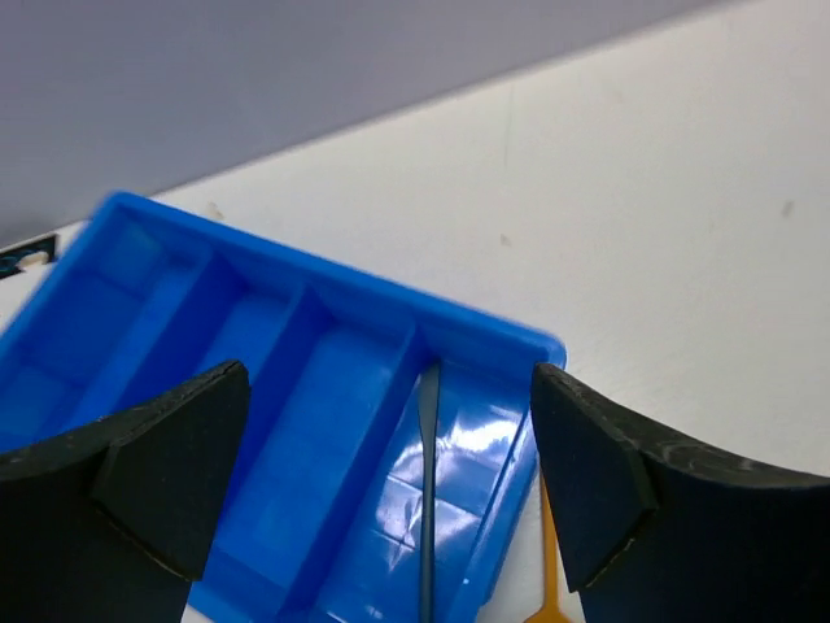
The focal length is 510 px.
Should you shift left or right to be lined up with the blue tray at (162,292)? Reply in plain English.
The blue tray at (162,292) lies to the gripper's left.
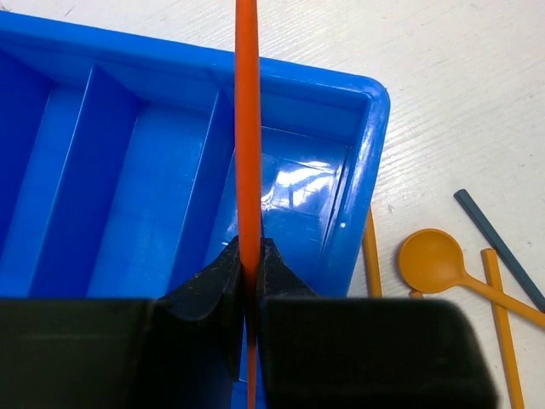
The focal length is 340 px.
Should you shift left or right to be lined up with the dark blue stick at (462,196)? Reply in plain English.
The dark blue stick at (462,196) lies to the gripper's right.
